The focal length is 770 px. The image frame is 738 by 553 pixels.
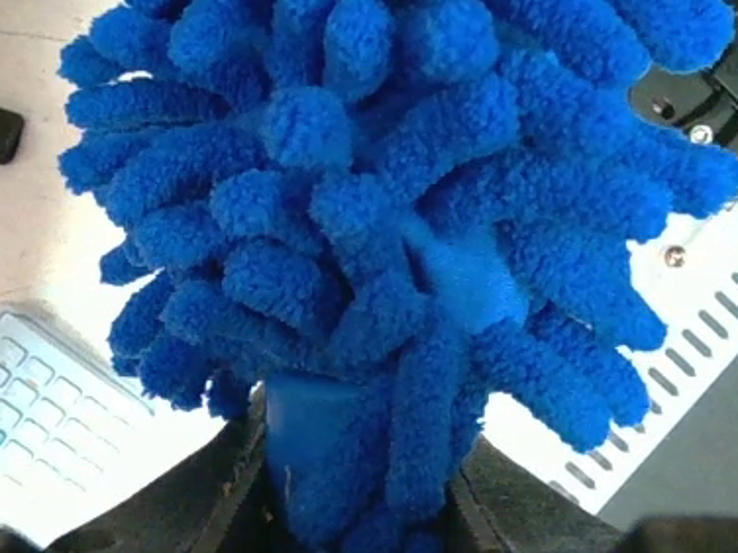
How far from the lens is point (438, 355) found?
9.4 cm

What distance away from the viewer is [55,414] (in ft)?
0.992

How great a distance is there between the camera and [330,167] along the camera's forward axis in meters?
0.088

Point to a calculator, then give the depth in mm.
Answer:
[6,436], 300 mm

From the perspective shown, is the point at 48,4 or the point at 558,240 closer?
the point at 558,240

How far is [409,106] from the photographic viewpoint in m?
0.089

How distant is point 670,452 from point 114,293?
0.250 m

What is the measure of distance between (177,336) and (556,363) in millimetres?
49

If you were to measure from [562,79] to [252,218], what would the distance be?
38 millimetres

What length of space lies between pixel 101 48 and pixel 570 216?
0.211ft

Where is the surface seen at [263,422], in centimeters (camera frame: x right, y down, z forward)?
(-1.6, 2.2, 11.7)

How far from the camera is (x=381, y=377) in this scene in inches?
3.81

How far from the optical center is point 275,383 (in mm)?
101

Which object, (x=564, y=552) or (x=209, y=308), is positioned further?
(x=209, y=308)

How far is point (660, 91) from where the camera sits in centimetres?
32.1

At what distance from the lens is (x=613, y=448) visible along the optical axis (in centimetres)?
33.9

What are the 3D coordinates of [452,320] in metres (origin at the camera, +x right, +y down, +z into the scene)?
(0.010, 0.005, 0.095)
